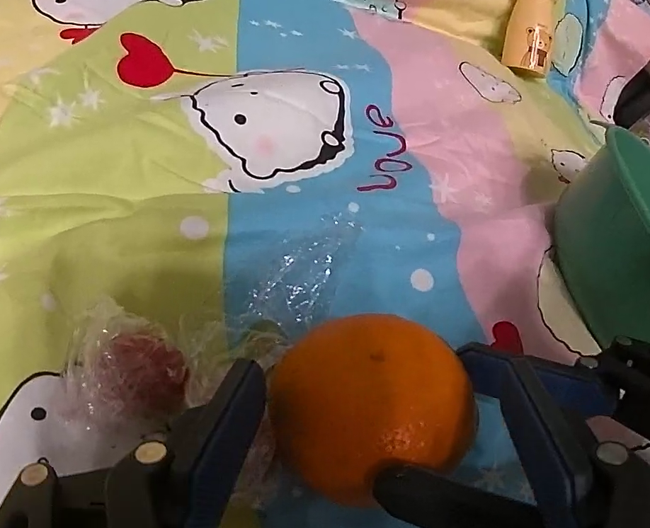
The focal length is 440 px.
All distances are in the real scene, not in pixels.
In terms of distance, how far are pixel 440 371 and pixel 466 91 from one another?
33.4cm

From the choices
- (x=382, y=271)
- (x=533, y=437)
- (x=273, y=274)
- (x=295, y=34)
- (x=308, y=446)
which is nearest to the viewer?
(x=533, y=437)

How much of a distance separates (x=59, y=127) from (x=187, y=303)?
0.360ft

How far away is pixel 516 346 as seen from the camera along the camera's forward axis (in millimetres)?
203

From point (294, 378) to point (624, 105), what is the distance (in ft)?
3.04

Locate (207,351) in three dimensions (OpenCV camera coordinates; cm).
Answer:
(-4.2, 3.1, 14.8)

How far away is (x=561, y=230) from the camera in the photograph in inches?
9.64

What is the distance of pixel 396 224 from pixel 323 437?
129 millimetres

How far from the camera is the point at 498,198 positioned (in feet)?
0.93

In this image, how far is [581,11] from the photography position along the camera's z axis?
545 millimetres

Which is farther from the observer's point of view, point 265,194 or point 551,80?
point 551,80

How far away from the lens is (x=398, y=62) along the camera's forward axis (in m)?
0.35

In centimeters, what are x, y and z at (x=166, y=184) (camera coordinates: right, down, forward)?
(-7.3, -3.5, 18.7)

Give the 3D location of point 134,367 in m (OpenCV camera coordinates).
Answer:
(-0.058, 0.031, 0.119)

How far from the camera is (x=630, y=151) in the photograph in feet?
0.89

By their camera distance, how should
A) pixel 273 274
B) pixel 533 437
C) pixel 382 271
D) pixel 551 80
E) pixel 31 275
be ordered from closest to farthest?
1. pixel 533 437
2. pixel 31 275
3. pixel 273 274
4. pixel 382 271
5. pixel 551 80

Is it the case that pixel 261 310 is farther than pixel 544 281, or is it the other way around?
pixel 544 281

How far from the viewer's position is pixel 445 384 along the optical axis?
0.382 ft

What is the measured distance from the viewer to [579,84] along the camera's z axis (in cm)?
63.6

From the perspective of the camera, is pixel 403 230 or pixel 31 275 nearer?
pixel 31 275

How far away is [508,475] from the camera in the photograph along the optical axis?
0.517 feet

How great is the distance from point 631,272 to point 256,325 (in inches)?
7.43

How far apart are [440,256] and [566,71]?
0.62 meters
